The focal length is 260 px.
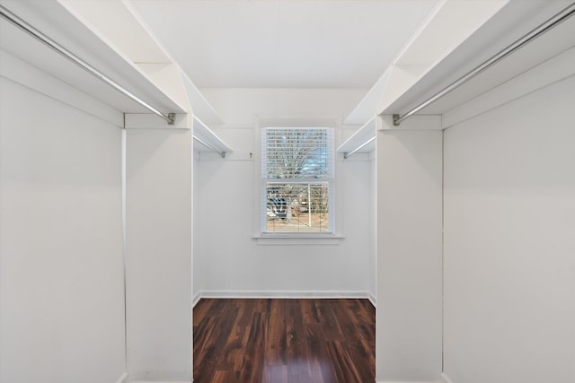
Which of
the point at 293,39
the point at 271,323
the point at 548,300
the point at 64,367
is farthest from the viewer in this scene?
the point at 271,323

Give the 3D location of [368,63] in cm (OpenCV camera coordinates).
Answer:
(80, -126, 252)

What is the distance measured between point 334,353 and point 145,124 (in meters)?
2.27

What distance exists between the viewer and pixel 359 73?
8.97ft

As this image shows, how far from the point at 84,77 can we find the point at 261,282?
2673 millimetres

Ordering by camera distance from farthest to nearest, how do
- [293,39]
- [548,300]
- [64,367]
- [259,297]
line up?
1. [259,297]
2. [293,39]
3. [64,367]
4. [548,300]

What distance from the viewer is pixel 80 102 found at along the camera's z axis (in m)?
1.31

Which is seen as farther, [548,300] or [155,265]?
[155,265]

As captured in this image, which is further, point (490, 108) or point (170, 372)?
point (170, 372)

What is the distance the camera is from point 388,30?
2.00 metres

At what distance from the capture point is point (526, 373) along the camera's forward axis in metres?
1.12

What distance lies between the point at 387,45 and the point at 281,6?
3.30 feet

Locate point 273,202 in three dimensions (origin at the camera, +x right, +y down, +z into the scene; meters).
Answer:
(-0.18, 0.14, 3.25)

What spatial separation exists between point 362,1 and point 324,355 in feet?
8.63

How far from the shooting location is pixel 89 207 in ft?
4.61

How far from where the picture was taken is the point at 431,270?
171 cm

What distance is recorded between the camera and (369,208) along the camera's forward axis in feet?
10.5

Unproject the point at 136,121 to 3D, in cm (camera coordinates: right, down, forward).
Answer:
(-100, -46, 169)

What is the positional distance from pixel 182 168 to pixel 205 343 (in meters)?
1.59

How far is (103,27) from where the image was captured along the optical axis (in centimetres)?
143

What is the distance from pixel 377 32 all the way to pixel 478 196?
4.79ft

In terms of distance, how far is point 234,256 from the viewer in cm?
318
